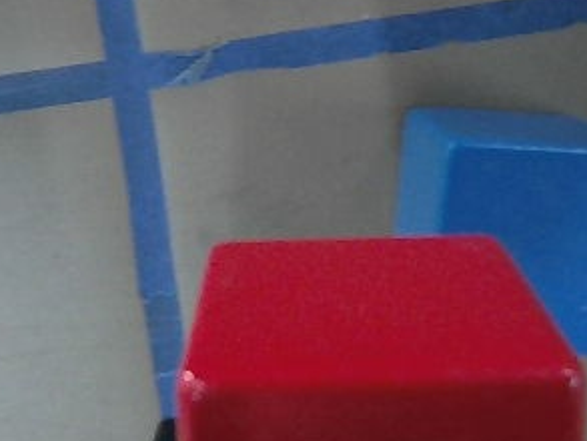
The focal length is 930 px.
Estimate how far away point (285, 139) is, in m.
0.25
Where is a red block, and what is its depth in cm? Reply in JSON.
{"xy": [379, 391], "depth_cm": 11.9}
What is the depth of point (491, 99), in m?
0.26
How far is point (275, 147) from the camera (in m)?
0.25
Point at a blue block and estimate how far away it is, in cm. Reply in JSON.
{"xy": [549, 185], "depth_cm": 20.8}
